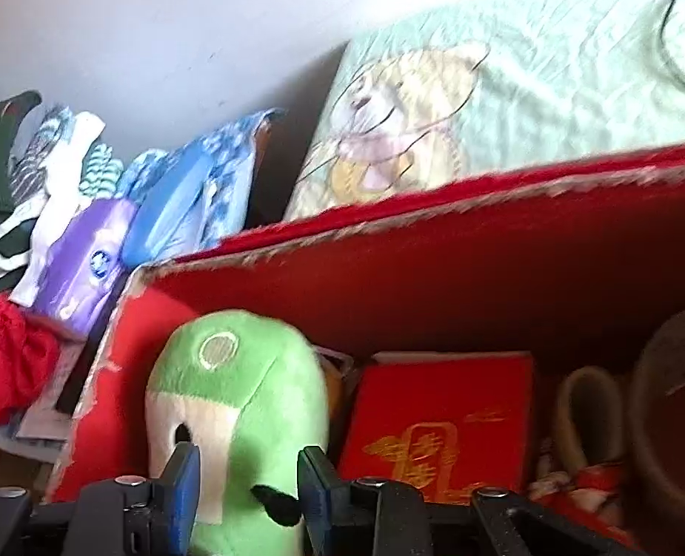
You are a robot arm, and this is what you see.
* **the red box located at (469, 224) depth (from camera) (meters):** 0.171
